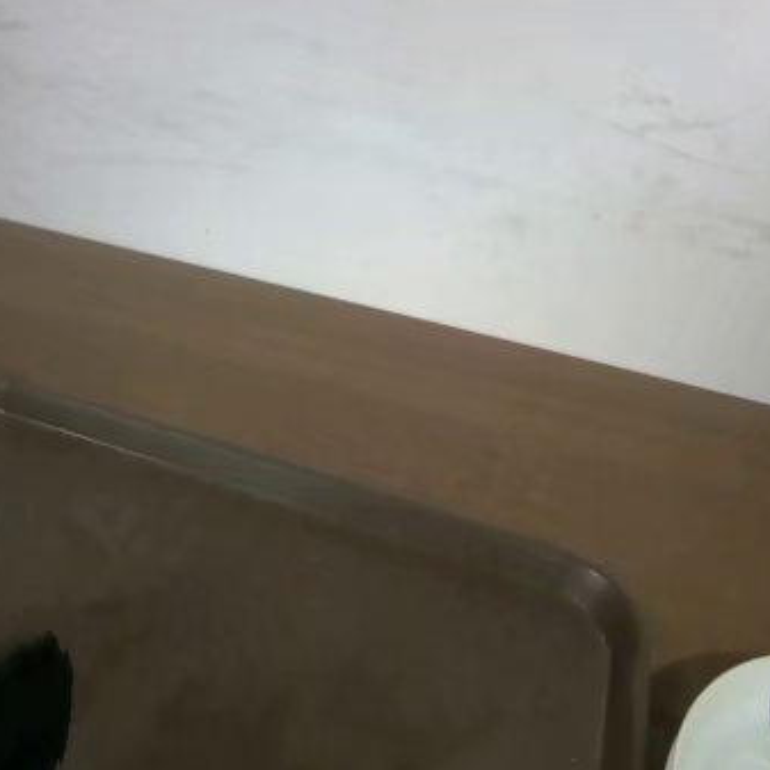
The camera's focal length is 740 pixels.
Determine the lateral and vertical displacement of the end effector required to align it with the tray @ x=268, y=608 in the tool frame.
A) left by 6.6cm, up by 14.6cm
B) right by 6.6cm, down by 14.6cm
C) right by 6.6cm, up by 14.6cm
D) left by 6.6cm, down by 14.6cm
D)
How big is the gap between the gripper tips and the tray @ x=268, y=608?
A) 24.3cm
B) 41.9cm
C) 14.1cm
A)
